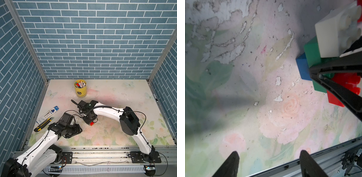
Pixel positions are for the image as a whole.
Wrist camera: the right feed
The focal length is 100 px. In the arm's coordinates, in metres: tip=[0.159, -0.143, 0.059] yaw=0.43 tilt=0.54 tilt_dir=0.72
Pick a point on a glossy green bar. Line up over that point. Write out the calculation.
Glossy green bar: pixel (312, 52)
Going straight down, the gripper lands at: (251, 125)
Offset right in the image ≈ 0.069 m
Offset up in the image ≈ 0.085 m
Image right, in the arm's axes = (cos(yaw), sin(yaw)) = (cos(0.43), sin(0.43)) = (0.909, 0.417)
Image up, in the arm's axes = (-sin(yaw), cos(yaw)) = (-0.417, 0.909)
Move = offset right * image right + offset up * image up = 0.069 * (0.909, 0.417) + 0.085 * (-0.417, 0.909) = (0.027, 0.106) m
Target = tip + move = (0.159, -0.143) + (0.027, 0.106) = (0.186, -0.037) m
Distance to move = sqrt(0.027^2 + 0.106^2) = 0.109 m
Lined up already (within 0.02 m)? 0.109 >= 0.02, so no
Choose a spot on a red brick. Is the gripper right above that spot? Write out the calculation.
Red brick: pixel (345, 83)
Going straight down, the gripper lands at: (251, 125)
Offset right in the image ≈ 0.097 m
Offset up in the image ≈ 0.053 m
Image right, in the arm's axes = (cos(yaw), sin(yaw)) = (cos(0.43), sin(0.43)) = (0.909, 0.417)
Image up, in the arm's axes = (-sin(yaw), cos(yaw)) = (-0.417, 0.909)
Move = offset right * image right + offset up * image up = 0.097 * (0.909, 0.417) + 0.053 * (-0.417, 0.909) = (0.066, 0.089) m
Target = tip + move = (0.159, -0.143) + (0.066, 0.089) = (0.225, -0.054) m
Distance to move = sqrt(0.066^2 + 0.089^2) = 0.111 m
Lined up (within 0.02 m)? 0.111 >= 0.02, so no
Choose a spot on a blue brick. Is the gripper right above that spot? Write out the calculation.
Blue brick: pixel (301, 66)
Going straight down, the gripper lands at: (251, 125)
Offset right in the image ≈ 0.075 m
Offset up in the image ≈ 0.069 m
Image right, in the arm's axes = (cos(yaw), sin(yaw)) = (cos(0.43), sin(0.43)) = (0.909, 0.417)
Image up, in the arm's axes = (-sin(yaw), cos(yaw)) = (-0.417, 0.909)
Move = offset right * image right + offset up * image up = 0.075 * (0.909, 0.417) + 0.069 * (-0.417, 0.909) = (0.039, 0.094) m
Target = tip + move = (0.159, -0.143) + (0.039, 0.094) = (0.198, -0.049) m
Distance to move = sqrt(0.039^2 + 0.094^2) = 0.102 m
Lined up (within 0.02 m)? 0.102 >= 0.02, so no
